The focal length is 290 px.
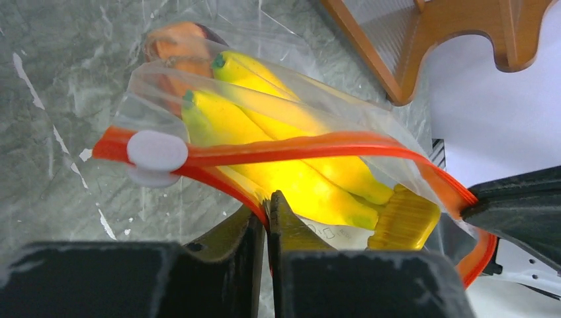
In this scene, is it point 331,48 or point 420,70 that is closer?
point 331,48

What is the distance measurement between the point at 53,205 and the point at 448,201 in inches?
8.45

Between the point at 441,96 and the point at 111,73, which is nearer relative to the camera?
the point at 111,73

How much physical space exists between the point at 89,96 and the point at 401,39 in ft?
1.492

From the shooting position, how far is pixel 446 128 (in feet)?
2.119

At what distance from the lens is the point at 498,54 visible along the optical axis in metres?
0.352

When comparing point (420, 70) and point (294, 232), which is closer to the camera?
point (294, 232)

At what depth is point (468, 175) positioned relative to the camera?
663 millimetres

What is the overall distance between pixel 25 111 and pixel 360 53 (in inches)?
13.06

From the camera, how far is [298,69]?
1.003 feet

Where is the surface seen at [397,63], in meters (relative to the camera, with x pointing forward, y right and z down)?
(0.456, 0.189, -0.156)

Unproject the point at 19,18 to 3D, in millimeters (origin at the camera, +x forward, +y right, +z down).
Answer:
(153, -141, -77)

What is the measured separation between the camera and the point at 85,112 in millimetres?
177

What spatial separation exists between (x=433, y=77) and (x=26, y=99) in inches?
26.40

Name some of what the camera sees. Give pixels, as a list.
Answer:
- orange-red zipper (311, 146)

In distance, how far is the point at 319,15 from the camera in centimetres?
32.3

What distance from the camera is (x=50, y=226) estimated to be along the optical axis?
170 mm

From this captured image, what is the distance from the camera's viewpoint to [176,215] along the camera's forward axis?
22.6 centimetres
